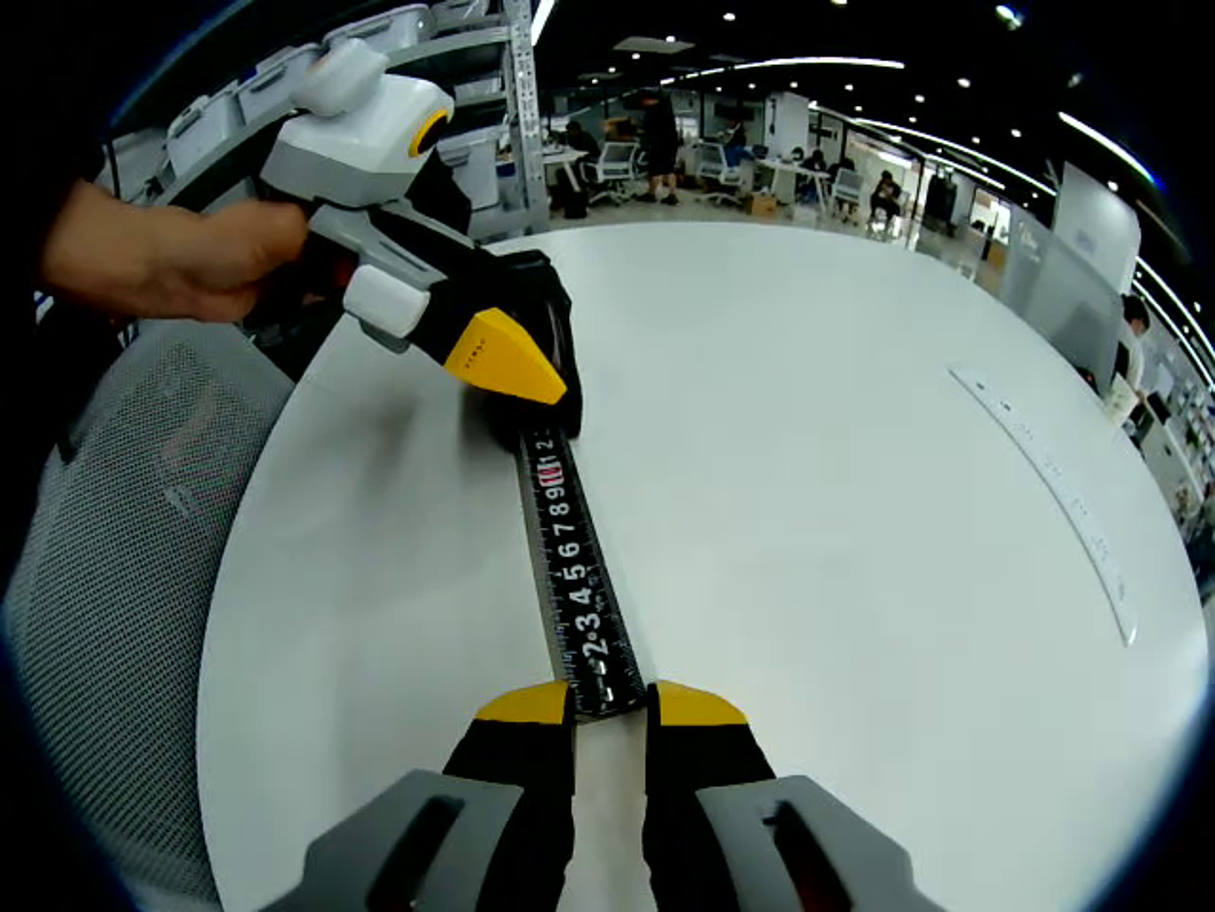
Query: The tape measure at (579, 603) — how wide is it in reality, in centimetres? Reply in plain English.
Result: The estimated width of the tape measure at (579, 603) is 2.5 cm.
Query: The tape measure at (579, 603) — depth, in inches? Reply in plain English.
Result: The distance between the lens and the tape measure at (579, 603) is 5.1 in.
